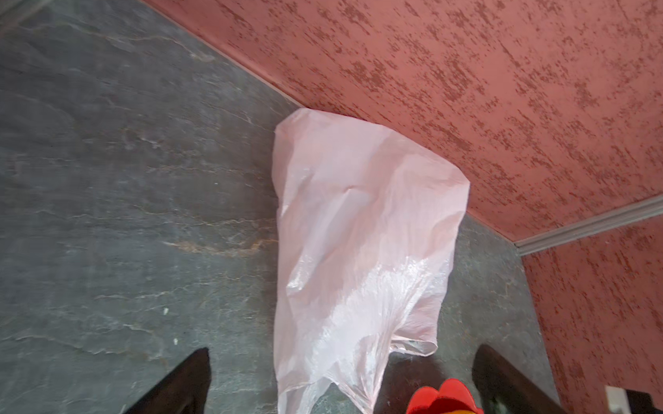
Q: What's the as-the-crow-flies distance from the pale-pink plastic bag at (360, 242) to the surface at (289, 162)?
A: 0.110 metres
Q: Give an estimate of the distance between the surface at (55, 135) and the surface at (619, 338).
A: 1.103 metres
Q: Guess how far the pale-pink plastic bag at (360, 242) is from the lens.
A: 0.274 metres
